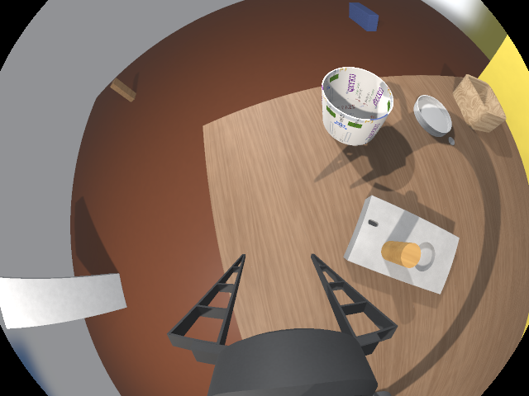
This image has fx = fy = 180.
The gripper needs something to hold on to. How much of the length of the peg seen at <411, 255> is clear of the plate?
0.066 meters.

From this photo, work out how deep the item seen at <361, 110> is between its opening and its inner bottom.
0.084 meters.

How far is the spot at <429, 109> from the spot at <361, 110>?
0.182 meters.

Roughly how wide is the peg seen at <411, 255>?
0.030 meters.

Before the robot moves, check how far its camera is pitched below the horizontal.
72°.

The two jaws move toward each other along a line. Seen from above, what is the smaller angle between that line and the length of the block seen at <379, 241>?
24°.

